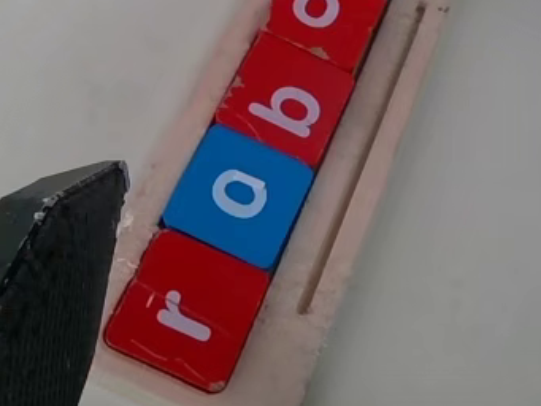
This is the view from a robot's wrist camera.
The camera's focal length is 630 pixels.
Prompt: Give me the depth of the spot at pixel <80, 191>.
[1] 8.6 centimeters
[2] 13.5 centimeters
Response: 1

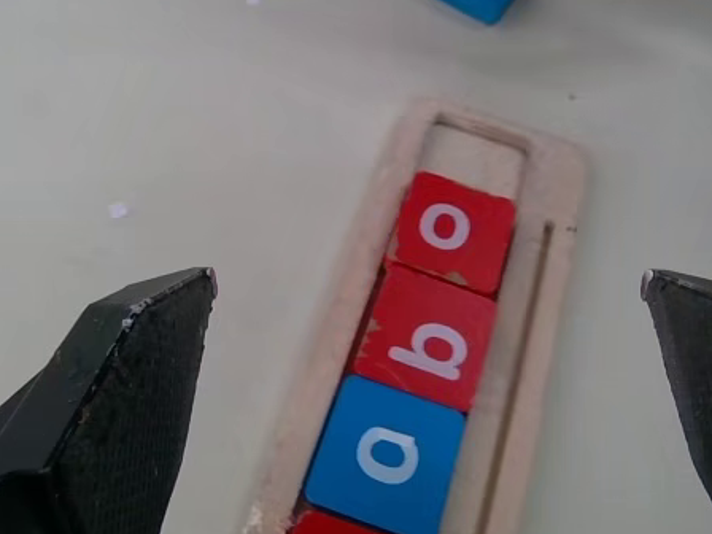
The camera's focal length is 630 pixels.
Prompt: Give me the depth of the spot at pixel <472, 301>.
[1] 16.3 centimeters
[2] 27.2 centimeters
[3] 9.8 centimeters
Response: 1

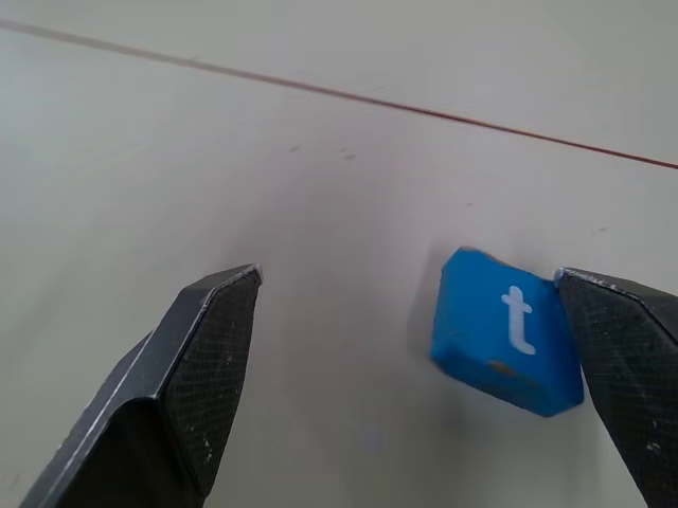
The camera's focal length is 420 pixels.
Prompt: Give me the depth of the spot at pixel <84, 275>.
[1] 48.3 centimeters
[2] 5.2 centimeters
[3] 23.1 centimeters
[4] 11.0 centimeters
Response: 4

